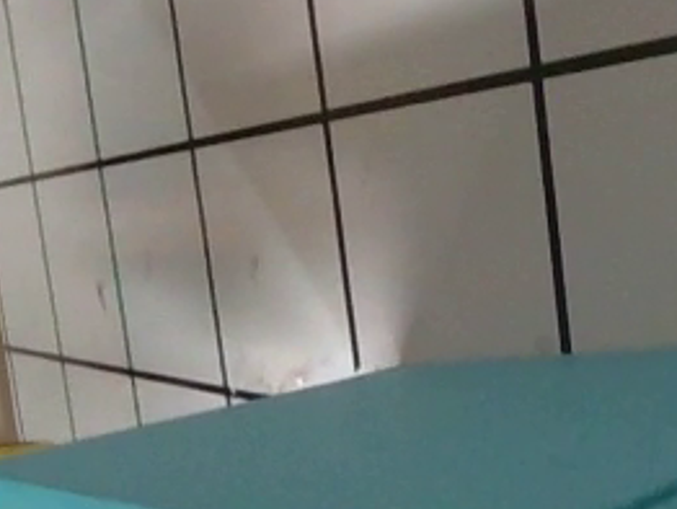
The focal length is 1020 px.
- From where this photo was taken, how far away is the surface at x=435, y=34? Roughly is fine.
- 28 cm
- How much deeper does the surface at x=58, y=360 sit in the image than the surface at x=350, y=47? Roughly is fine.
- 28 cm
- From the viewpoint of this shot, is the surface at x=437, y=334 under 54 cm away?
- yep
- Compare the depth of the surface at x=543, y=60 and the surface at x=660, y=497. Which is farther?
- the surface at x=543, y=60
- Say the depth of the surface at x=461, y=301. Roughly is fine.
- 29 cm
